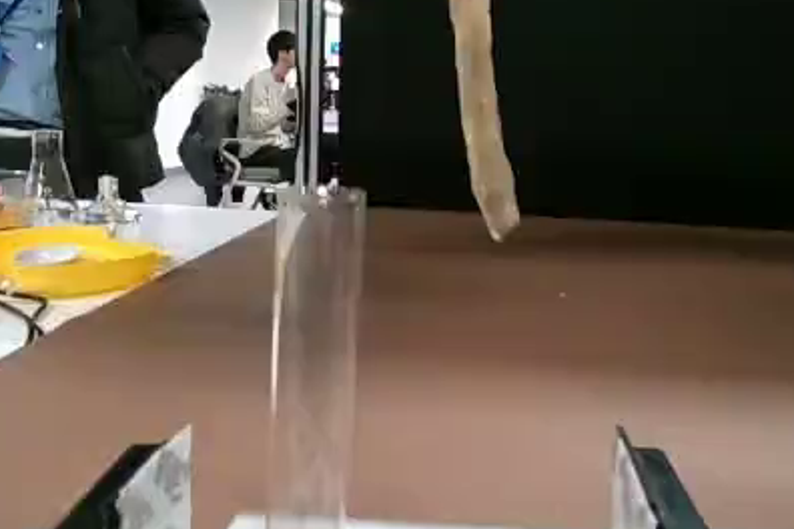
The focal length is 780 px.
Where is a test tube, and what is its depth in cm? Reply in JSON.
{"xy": [321, 223], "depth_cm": 17.3}
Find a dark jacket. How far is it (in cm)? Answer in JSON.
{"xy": [133, 19], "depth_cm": 135.8}
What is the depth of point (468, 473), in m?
0.417
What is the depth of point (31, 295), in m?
0.724
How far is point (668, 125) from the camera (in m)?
1.301
